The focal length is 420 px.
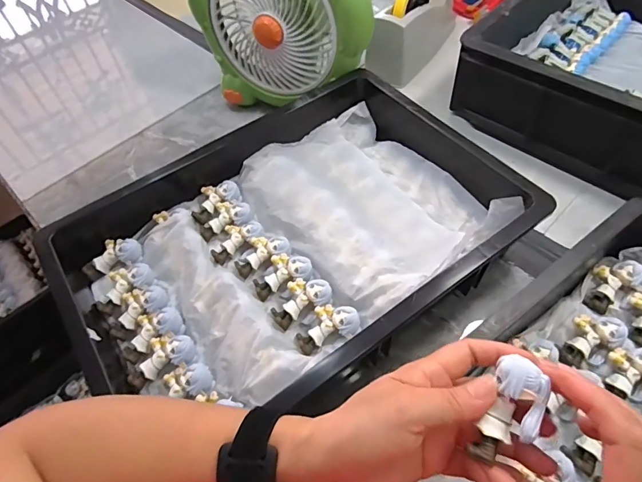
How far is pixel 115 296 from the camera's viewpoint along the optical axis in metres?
0.45

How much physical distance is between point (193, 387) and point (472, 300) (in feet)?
0.98

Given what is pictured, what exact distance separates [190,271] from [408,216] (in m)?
0.25

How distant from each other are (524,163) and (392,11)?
0.29 m

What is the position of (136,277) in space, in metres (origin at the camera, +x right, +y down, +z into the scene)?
(-0.195, 0.039, 0.448)

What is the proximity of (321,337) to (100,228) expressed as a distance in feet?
0.95

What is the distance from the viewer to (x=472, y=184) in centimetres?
47.8

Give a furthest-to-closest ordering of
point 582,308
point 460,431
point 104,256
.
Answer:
point 104,256 > point 582,308 > point 460,431

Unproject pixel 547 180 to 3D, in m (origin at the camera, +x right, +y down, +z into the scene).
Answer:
(0.300, -0.080, 0.560)

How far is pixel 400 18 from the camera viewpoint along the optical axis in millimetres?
615

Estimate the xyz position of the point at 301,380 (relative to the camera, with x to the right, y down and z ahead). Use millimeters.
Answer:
(-15, 110, 334)

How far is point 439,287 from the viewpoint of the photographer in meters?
0.37

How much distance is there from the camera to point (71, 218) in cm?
46.7

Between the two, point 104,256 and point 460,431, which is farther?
point 104,256

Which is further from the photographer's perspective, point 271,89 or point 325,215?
point 271,89

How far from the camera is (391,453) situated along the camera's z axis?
229 mm

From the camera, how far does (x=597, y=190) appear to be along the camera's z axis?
549mm

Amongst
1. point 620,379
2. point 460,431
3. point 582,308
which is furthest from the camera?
point 582,308

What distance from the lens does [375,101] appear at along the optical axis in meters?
0.56

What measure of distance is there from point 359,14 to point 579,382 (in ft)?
1.48

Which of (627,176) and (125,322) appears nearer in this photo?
(125,322)

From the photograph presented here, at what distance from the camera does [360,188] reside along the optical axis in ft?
1.70

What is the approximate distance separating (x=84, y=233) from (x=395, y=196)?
360mm
